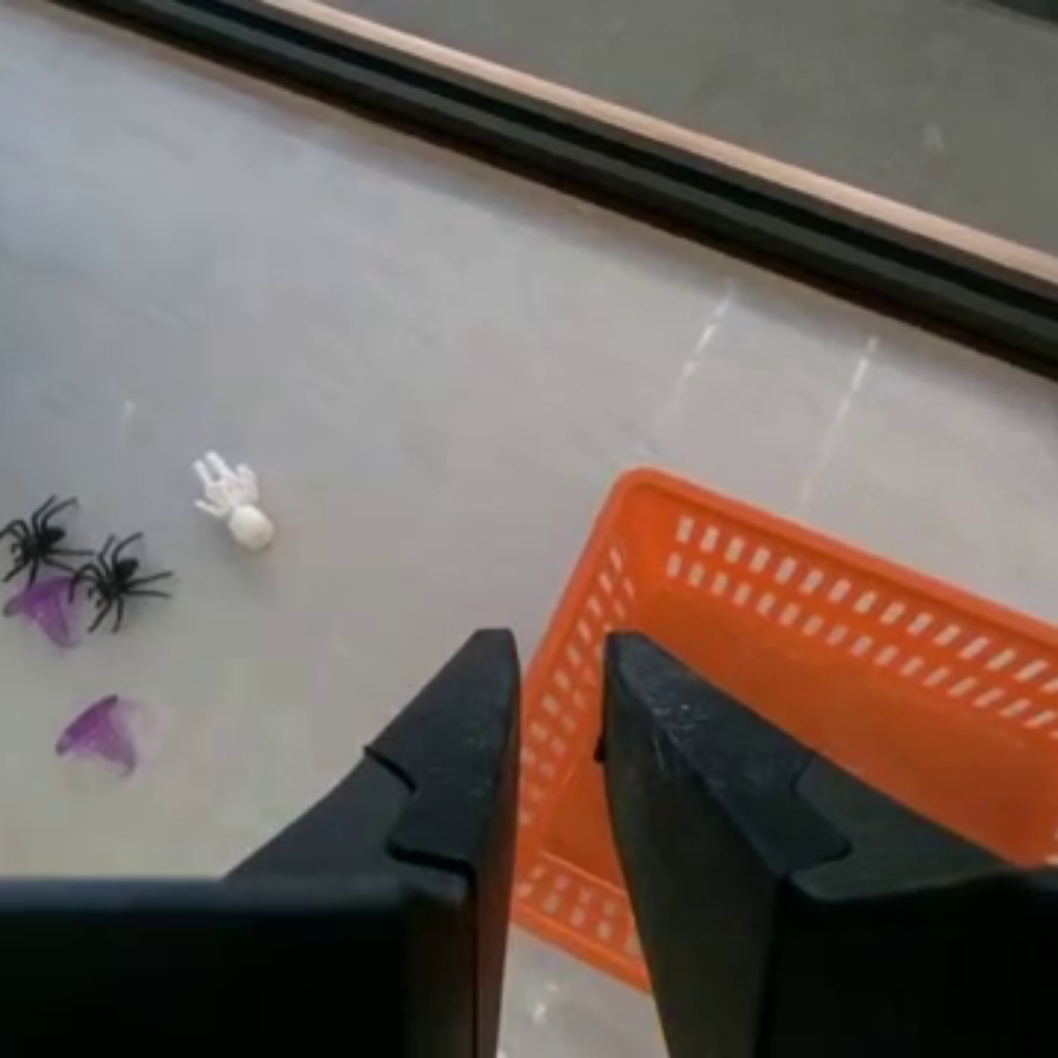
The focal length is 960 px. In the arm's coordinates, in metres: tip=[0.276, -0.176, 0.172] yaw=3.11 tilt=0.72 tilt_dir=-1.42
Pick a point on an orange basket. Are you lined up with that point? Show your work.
Orange basket: pixel (1033, 736)
Where the gripper would land if lowered vertically: (624, 796)
Gap right in the picture ≈ 0.112 m
Gap up in the picture ≈ 0.015 m
Picture right, in the arm's axes = (cos(yaw), sin(yaw)) = (cos(3.11), sin(3.11)) = (-1.000, 0.032)
Picture up, in the arm's axes = (-sin(yaw), cos(yaw)) = (-0.032, -1.000)
Move = gap right * picture right + gap up * picture up = 0.112 * (-1.000, 0.032) + 0.015 * (-0.032, -1.000) = (-0.112, -0.011) m
New position = tip + move = (0.276, -0.176) + (-0.112, -0.011) = (0.164, -0.187) m
Distance to move = sqrt((-0.112)^2 + (-0.011)^2) = 0.113 m
Lined up (within 0.02 m)? 0.113 >= 0.02, so no
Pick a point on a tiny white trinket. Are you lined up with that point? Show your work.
Tiny white trinket: pixel (230, 483)
Where the gripper would land if lowered vertically: (624, 796)
Gap right in the picture ≈ -0.122 m
Gap up in the picture ≈ 0.098 m
Picture right, in the arm's axes = (cos(yaw), sin(yaw)) = (cos(3.11), sin(3.11)) = (-1.000, 0.032)
Picture up, in the arm's axes = (-sin(yaw), cos(yaw)) = (-0.032, -1.000)
Move = gap right * picture right + gap up * picture up = -0.122 * (-1.000, 0.032) + 0.098 * (-0.032, -1.000) = (0.119, -0.102) m
New position = tip + move = (0.276, -0.176) + (0.119, -0.102) = (0.395, -0.278) m
Distance to move = sqrt(0.119^2 + (-0.102)^2) = 0.157 m
Lined up (within 0.02 m)? 0.157 >= 0.02, so no
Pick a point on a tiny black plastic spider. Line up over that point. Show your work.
Tiny black plastic spider: pixel (113, 577)
Where the gripper would land if lowered vertically: (624, 796)
Gap right in the picture ≈ -0.162 m
Gap up in the picture ≈ 0.069 m
Picture right, in the arm's axes = (cos(yaw), sin(yaw)) = (cos(3.11), sin(3.11)) = (-1.000, 0.032)
Picture up, in the arm's axes = (-sin(yaw), cos(yaw)) = (-0.032, -1.000)
Move = gap right * picture right + gap up * picture up = -0.162 * (-1.000, 0.032) + 0.069 * (-0.032, -1.000) = (0.160, -0.074) m
New position = tip + move = (0.276, -0.176) + (0.160, -0.074) = (0.436, -0.250) m
Distance to move = sqrt(0.160^2 + (-0.074)^2) = 0.176 m
Already lined up (within 0.02 m)? 0.176 >= 0.02, so no
